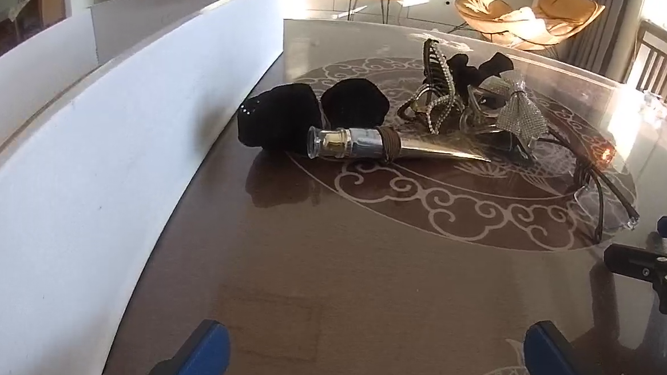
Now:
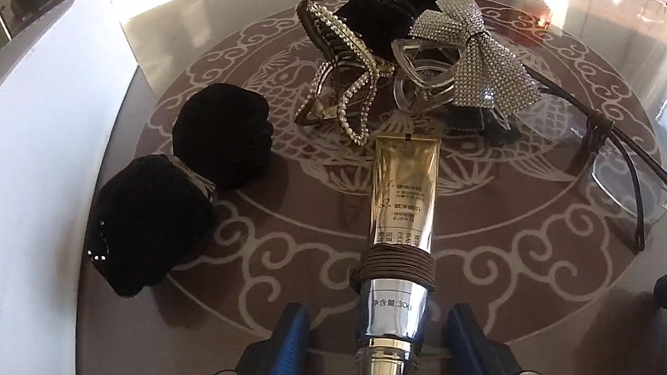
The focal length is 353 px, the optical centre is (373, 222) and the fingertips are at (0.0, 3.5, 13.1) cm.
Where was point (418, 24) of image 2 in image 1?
[486, 82]
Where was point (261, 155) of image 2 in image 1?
[377, 113]
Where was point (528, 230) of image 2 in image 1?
[521, 205]
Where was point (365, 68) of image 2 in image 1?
[449, 92]
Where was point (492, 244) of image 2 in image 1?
[495, 202]
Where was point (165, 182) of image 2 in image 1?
[301, 98]
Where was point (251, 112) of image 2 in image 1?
[374, 95]
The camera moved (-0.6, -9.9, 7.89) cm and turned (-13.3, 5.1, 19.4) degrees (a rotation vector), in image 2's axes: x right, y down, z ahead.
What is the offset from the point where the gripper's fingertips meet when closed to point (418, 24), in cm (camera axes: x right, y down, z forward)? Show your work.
In image 1: (486, 82)
Lens distortion: too large to triangulate
Depth: about 16.5 cm
Right of the camera: about 2.4 cm
Down from the camera: about -10.5 cm
From the fingertips = (right, down, depth) - fingertips = (2.4, -10.5, 16.5) - (0.0, 3.5, 13.1) = (2.4, -14.0, 3.4) cm
If I closed now, would that point be between the fingertips? no
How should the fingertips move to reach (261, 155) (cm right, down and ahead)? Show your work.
In image 1: (377, 113)
Lens distortion: small
Without the rotation = (377, 113) rotated by (13.3, -5.1, -19.4) degrees = (289, 26)
Parallax in y = 26 - 155 = -129 px
Pixels from centre = 26 - 222 = -196 px
Depth = (focal length * move down - pixels from centre * move ahead) / parallax = (353 * (-9.9) - (-196) * 7.89) / (-129) = (-3494.7 - (-1546.44)) / (-129) = -1948.26 / (-129) = 15.1 cm
Right of the camera: about -5.0 cm
Down from the camera: about -3.0 cm
From the fingertips = (right, down, depth) - fingertips = (-5.0, -3.0, 15.1) - (0.0, 3.5, 13.1) = (-5.0, -6.5, 2.0) cm
If I closed now, would that point be between the fingertips? no
